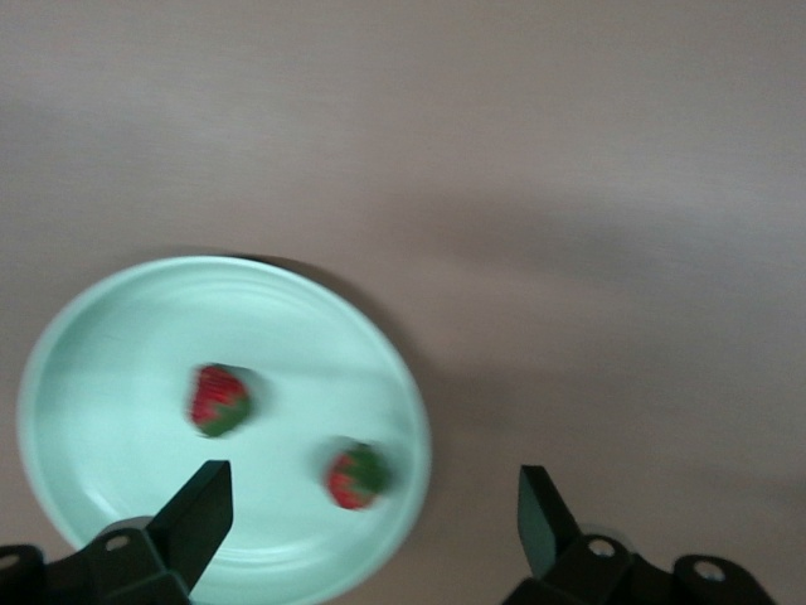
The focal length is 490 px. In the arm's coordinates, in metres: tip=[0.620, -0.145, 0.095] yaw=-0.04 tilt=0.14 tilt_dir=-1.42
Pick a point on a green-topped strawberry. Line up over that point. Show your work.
Green-topped strawberry: at (359, 472)
Where the gripper would land: (382, 392)
Error right in the image ≈ -0.013 m
Error up in the image ≈ -0.037 m
Image right, in the arm's axes = (cos(yaw), sin(yaw)) = (cos(-0.04), sin(-0.04)) = (0.999, -0.040)
Image up, in the arm's axes = (-sin(yaw), cos(yaw)) = (0.040, 0.999)
Move = error right × image right + error up × image up = -0.013 × (0.999, -0.040) + (-0.037) × (0.040, 0.999) = (-0.014, -0.036) m
New position = tip + move = (0.620, -0.145) + (-0.014, -0.036) = (0.606, -0.181) m
Length of the move = √((-0.014)² + (-0.036)²) = 0.039 m
Lined up before the move (within 0.02 m)? 0.039 ≥ 0.02, so no
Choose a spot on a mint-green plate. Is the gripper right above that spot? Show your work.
Mint-green plate: at (110, 441)
Where the gripper would land: (382, 392)
Error right in the image ≈ -0.147 m
Error up in the image ≈ -0.028 m
Image right, in the arm's axes = (cos(yaw), sin(yaw)) = (cos(-0.04), sin(-0.04)) = (0.999, -0.040)
Image up, in the arm's axes = (-sin(yaw), cos(yaw)) = (0.040, 0.999)
Move = error right × image right + error up × image up = -0.147 × (0.999, -0.040) + (-0.028) × (0.040, 0.999) = (-0.148, -0.022) m
New position = tip + move = (0.620, -0.145) + (-0.148, -0.022) = (0.472, -0.167) m
Length of the move = √((-0.148)² + (-0.022)²) = 0.150 m
Lined up (within 0.02 m)? 0.150 ≥ 0.02, so no
